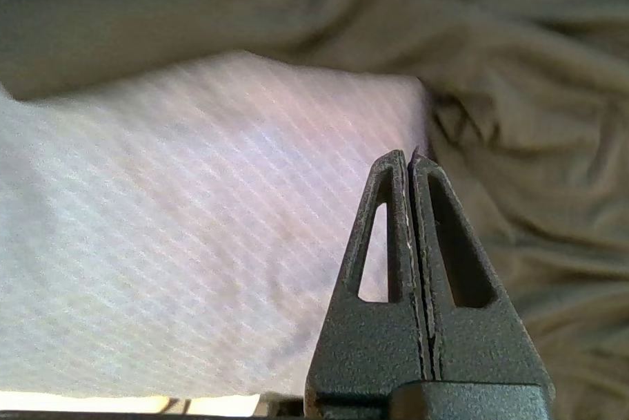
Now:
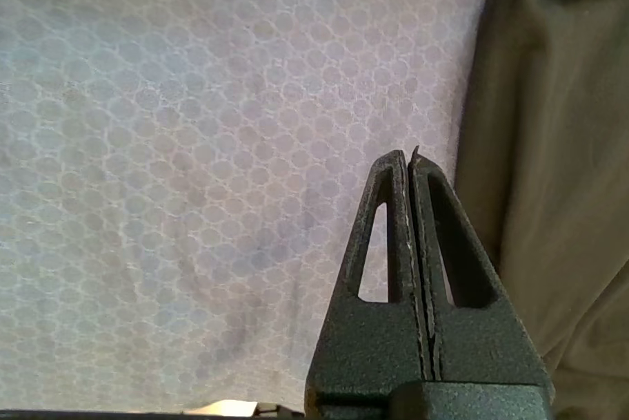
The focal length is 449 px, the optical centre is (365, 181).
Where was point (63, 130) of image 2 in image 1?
[210, 189]
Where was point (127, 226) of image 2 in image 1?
[240, 254]
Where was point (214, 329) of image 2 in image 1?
[284, 331]
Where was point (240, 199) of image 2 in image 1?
[315, 237]
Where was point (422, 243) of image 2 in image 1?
on the gripper
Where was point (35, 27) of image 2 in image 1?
[202, 123]
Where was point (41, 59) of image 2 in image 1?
[203, 143]
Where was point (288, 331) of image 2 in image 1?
hidden
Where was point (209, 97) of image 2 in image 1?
[303, 168]
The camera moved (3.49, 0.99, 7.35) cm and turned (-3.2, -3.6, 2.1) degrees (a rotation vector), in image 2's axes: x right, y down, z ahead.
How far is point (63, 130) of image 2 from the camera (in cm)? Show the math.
Same point in image 1: (210, 189)
Lens distortion: small
Without the rotation = (210, 189) rotated by (3.2, 3.6, -2.1) degrees = (241, 169)
Shift in x = 241 - 63 = 178 px
Pixels from centre = 241 - 365 = -124 px
Depth = (focal length * move right - pixels from centre * move ahead) / shift = (449 * 3.49 - (-124) * 7.35) / 178 = (1567.01 - (-911.4)) / 178 = 2478.41 / 178 = 13.9 cm
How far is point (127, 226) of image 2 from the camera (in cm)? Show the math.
Same point in image 1: (240, 254)
Lens distortion: small
Without the rotation = (240, 254) rotated by (3.2, 3.6, -2.1) degrees = (273, 231)
Shift in x = 273 - 127 = 146 px
Pixels from centre = 273 - 365 = -92 px
Depth = (focal length * move right - pixels from centre * move ahead) / shift = (449 * 3.49 - (-92) * 7.35) / 146 = (1567.01 - (-676.2)) / 146 = 2243.21 / 146 = 15.4 cm
